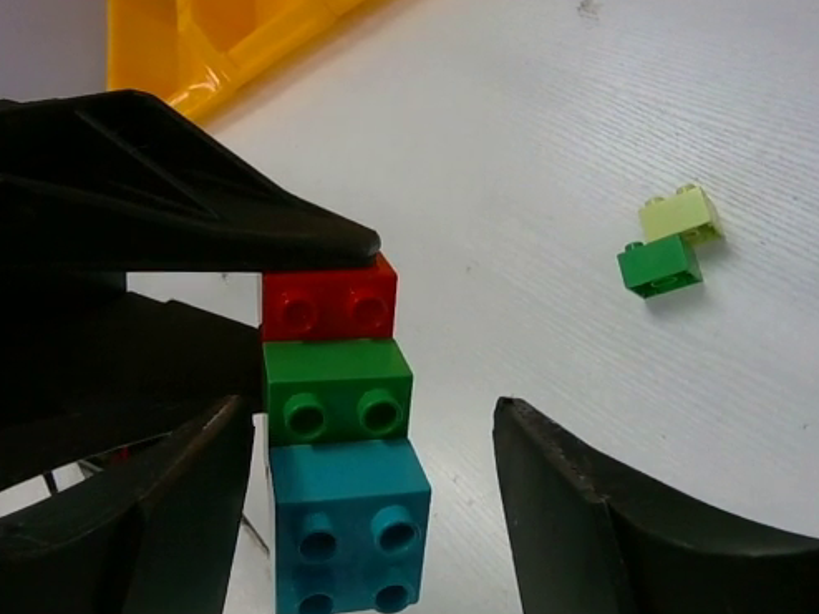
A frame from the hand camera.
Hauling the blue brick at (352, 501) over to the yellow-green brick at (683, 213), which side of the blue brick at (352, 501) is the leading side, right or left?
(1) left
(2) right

2

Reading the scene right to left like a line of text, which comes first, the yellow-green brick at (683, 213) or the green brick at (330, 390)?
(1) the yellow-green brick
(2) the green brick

1

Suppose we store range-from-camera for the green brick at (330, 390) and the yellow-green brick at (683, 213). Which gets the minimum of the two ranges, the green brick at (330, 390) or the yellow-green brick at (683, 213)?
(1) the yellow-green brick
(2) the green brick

2

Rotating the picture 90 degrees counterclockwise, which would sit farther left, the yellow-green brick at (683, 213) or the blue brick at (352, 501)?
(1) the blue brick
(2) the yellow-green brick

2

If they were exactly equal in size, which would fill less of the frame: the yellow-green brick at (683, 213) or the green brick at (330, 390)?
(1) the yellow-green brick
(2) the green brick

1

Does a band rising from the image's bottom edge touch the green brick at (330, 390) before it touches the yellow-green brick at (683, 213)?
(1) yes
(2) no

1

